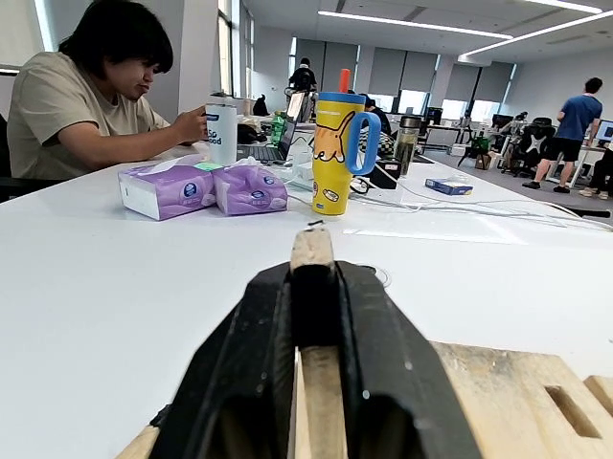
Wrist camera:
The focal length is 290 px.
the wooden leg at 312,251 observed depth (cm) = 8.6
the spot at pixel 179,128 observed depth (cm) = 84.4
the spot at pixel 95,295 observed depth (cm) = 25.7
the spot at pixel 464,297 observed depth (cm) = 30.1
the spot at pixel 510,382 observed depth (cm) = 18.1
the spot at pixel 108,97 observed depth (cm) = 87.1
